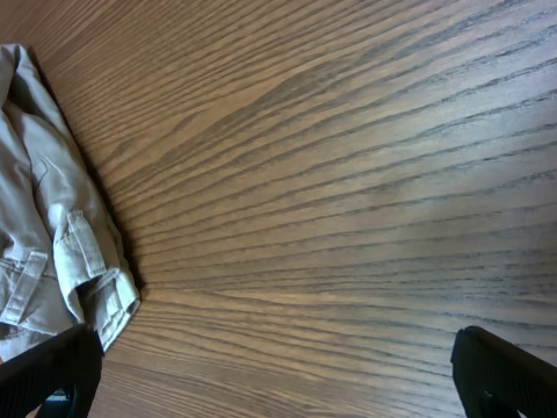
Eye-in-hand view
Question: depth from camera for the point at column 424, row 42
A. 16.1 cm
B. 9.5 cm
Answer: A. 16.1 cm

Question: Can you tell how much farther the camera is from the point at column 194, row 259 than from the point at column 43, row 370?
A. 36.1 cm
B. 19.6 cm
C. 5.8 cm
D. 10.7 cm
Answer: B. 19.6 cm

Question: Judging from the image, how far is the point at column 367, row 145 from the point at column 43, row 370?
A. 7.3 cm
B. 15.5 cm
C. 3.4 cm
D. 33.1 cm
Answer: B. 15.5 cm

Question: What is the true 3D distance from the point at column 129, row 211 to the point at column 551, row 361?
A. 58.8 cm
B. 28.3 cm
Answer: B. 28.3 cm

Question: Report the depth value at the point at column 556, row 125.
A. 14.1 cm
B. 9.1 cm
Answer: A. 14.1 cm

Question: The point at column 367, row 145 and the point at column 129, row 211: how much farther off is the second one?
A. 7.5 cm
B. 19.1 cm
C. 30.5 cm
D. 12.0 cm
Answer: D. 12.0 cm

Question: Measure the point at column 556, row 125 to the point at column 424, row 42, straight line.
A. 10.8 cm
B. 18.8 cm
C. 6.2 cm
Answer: C. 6.2 cm

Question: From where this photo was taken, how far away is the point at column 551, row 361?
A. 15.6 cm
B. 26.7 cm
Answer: A. 15.6 cm

